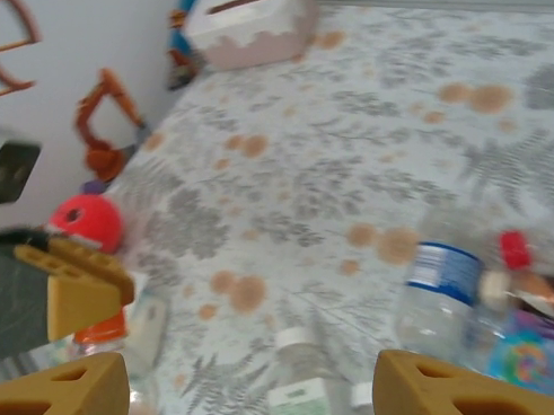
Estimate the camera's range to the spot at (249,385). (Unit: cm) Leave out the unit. 44.8
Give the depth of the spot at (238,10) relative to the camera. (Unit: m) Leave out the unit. 0.670
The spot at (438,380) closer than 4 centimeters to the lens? nope
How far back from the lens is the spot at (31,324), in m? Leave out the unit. 0.225
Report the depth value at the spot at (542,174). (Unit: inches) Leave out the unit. 16.9
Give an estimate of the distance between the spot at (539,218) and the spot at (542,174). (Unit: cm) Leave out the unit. 4.7
